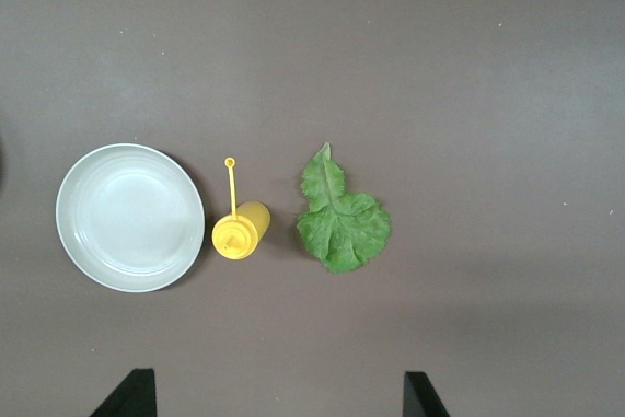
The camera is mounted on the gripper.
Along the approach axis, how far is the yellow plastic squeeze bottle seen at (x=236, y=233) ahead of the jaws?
267 mm
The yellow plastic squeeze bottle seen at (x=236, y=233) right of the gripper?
No
